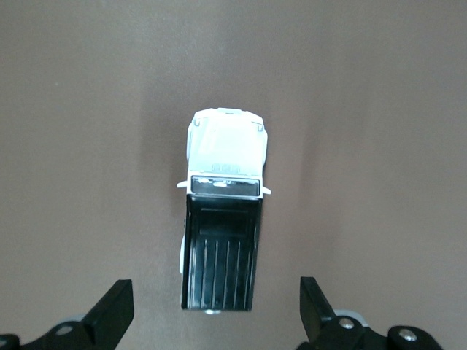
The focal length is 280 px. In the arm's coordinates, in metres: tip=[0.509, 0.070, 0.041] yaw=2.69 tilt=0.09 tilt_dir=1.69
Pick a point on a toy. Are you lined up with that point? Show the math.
Toy: pixel (222, 244)
Spot straight below the gripper: (218, 282)
Error right in the picture ~ 0.003 m
Error up in the picture ~ 0.024 m
Picture right, in the arm's axes = (cos(yaw), sin(yaw)) = (cos(2.69), sin(2.69)) = (-0.900, 0.436)
Picture up, in the arm's axes = (-sin(yaw), cos(yaw)) = (-0.436, -0.900)
Move = error right * picture right + error up * picture up = 0.003 * (-0.900, 0.436) + 0.024 * (-0.436, -0.900) = (-0.013, -0.020) m
Target = tip + move = (0.509, 0.070) + (-0.013, -0.020) = (0.496, 0.050) m
Length of the move = sqrt((-0.013)**2 + (-0.020)**2) = 0.024 m
Lined up (within 0.02 m)? 0.024 >= 0.02, so no
